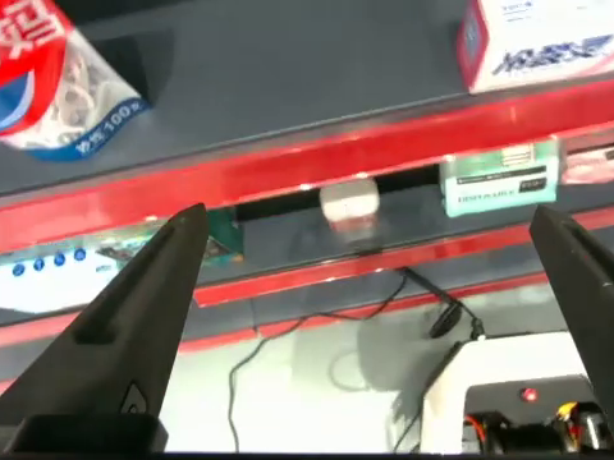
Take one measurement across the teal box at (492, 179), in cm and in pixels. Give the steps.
True size ≈ 18.0 cm
Edge pixels: (443, 188), (558, 169)
Apparent size = √((558 - 443)² + (188 - 169)²) = 117 px
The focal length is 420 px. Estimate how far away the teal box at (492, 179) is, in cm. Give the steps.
Depth = focal length · true size / apparent size = 420 · 18.0 / 117 = 64.6 cm
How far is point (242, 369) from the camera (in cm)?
111.1
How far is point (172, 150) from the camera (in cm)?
29.1
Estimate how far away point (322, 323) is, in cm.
111.9
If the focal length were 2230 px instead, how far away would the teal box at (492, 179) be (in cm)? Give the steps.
Depth = focal length · true size / apparent size = 2230 · 18.0 / 117 = 343.1 cm
